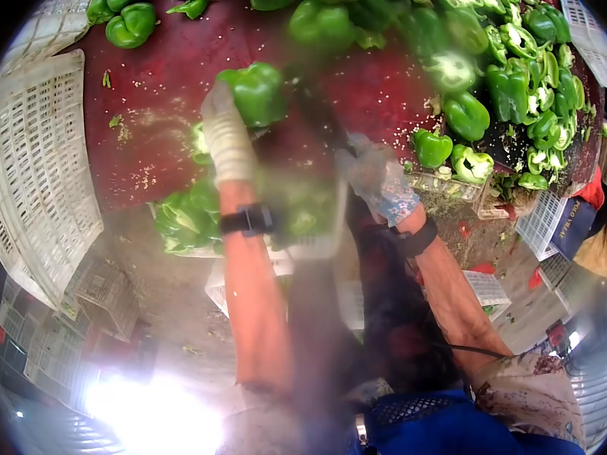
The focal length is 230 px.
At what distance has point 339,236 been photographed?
565 mm

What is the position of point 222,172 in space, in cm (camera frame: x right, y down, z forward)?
(-8.8, -6.0, 23.8)

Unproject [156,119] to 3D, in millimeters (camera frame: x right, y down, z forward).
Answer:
(-273, -201, 333)

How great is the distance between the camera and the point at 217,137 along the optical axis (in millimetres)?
235

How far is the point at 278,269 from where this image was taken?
2.348 feet

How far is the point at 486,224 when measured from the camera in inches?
36.27

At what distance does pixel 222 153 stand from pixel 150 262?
106.3cm

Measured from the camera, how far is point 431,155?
37.5cm

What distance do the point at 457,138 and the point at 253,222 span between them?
15.86 inches

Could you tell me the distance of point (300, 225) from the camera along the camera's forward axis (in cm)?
58.8

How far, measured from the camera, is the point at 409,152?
397 millimetres

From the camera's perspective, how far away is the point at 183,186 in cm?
42.6

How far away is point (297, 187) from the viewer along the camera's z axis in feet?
1.534

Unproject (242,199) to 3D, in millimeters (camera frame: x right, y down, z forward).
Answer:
(-66, -31, 246)

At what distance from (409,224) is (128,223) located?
43.88 inches

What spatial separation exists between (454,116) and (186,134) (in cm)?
48.2

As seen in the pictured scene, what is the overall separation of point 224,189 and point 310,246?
41.5 cm
